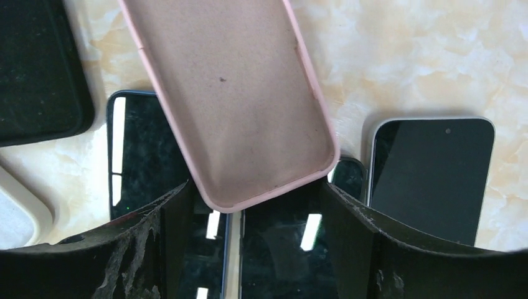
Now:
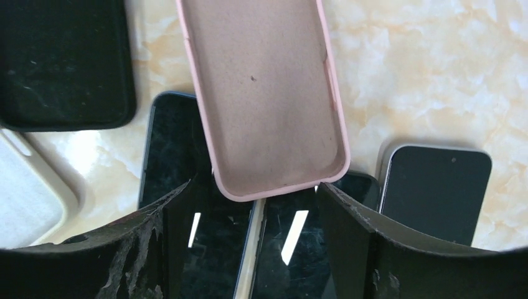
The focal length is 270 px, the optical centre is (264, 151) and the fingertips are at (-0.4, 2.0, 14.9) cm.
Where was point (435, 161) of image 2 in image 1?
[426, 134]
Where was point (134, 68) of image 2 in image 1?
[86, 70]
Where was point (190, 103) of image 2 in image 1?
[145, 100]
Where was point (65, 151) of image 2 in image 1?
[32, 164]
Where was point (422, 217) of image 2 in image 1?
[418, 198]
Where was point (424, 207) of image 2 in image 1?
[419, 187]
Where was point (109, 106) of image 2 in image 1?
[65, 113]
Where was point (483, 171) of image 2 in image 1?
[485, 140]
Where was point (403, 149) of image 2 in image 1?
[388, 125]
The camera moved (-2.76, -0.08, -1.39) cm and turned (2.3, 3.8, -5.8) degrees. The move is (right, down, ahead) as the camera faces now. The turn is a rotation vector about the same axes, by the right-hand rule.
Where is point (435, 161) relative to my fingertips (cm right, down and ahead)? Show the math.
Same point in image 1: (426, 134)
Lens distortion: small
With the camera's turn undone = (426, 134) rotated by (-2.3, -3.8, 5.8) degrees = (403, 160)
Shift in x = 403 - 435 = -32 px
Pixels from centre = 403 - 264 = 139 px
Depth = (focal length * move right - pixels from centre * move ahead) / shift = (270 * (-2.76) - 139 * (-1.39)) / (-32) = (-745.2 - (-193.21)) / (-32) = -551.99 / (-32) = 17.2 cm
Right of the camera = (x - centre x) * depth / focal length = (435 - 264) * 17.2 / 270 = 10.9 cm
Down from the camera = (y - centre y) * depth / focal length = (161 - 151) * 17.2 / 270 = 0.6 cm
Offset = (right, down, depth) - fingertips = (10.9, 0.6, 17.2) - (-0.4, 2.0, 14.9) = (11.3, -1.4, 2.3) cm
Would the fingertips close on that exact spot? no
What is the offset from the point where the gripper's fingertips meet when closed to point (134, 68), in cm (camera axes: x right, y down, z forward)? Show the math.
Same point in image 1: (86, 70)
Lens distortion: small
With the camera's turn undone = (86, 70) rotated by (-2.3, -3.8, 5.8) degrees = (71, 59)
Shift in x = 71 - 134 = -63 px
Pixels from centre = 71 - 264 = -193 px
Depth = (focal length * move right - pixels from centre * move ahead) / shift = (270 * (-2.76) - (-193) * (-1.39)) / (-63) = (-745.2 - 268.27) / (-63) = -1013.47 / (-63) = 16.1 cm
Right of the camera = (x - centre x) * depth / focal length = (134 - 264) * 16.1 / 270 = -7.8 cm
Down from the camera = (y - centre y) * depth / focal length = (68 - 151) * 16.1 / 270 = -4.9 cm
Offset = (right, down, depth) - fingertips = (-7.8, -4.9, 16.1) - (-0.4, 2.0, 14.9) = (-7.4, -6.9, 1.2) cm
Would the fingertips close on that exact spot? no
